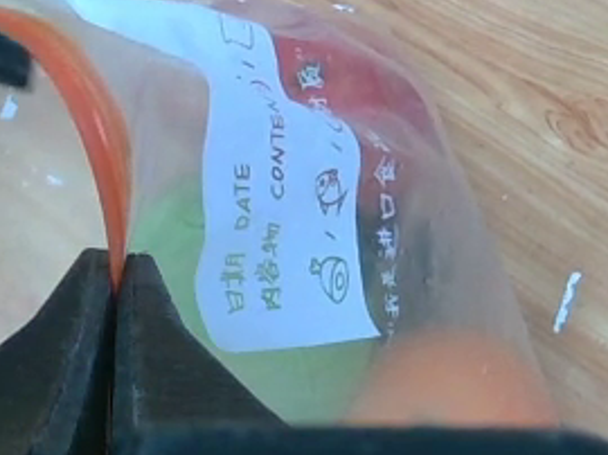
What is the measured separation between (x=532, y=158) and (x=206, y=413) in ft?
1.072

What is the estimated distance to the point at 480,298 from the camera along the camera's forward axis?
365 mm

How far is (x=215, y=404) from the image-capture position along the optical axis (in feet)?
0.278

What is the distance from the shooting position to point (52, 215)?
377mm

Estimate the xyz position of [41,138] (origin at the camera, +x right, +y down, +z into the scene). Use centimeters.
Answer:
(-11.9, -4.0, 38.4)

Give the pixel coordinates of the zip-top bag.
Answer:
(343,145)

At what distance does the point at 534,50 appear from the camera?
1.305 ft

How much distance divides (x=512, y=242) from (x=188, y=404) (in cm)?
31.2

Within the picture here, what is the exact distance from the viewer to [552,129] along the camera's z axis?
15.38 inches

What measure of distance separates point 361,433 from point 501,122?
14.52 inches

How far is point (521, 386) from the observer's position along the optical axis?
0.362 m

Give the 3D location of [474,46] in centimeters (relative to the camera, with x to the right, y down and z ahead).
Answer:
(7.3, -8.0, 39.7)

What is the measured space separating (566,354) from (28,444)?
330 millimetres

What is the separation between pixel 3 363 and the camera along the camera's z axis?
92 mm

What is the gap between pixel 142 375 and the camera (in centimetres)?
9.1
